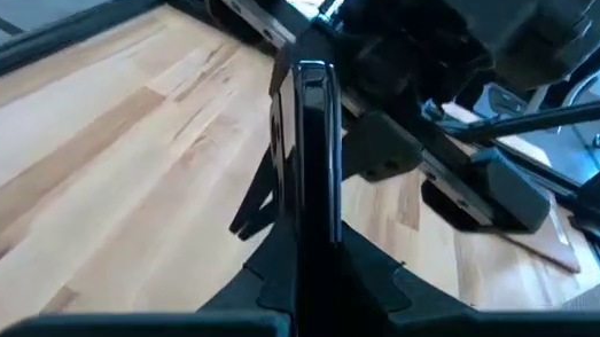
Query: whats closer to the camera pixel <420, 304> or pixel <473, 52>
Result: pixel <420, 304>
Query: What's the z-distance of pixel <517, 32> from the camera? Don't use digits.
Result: fourteen centimetres
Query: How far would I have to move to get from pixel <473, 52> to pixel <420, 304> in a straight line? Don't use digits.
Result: twelve centimetres
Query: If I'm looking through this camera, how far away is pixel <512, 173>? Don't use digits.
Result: sixteen centimetres
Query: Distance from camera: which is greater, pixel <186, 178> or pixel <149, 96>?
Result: pixel <149, 96>
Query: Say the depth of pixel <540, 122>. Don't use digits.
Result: fifty-six centimetres
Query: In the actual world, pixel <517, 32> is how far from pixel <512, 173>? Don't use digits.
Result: five centimetres
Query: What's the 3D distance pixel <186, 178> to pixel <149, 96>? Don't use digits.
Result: twelve centimetres
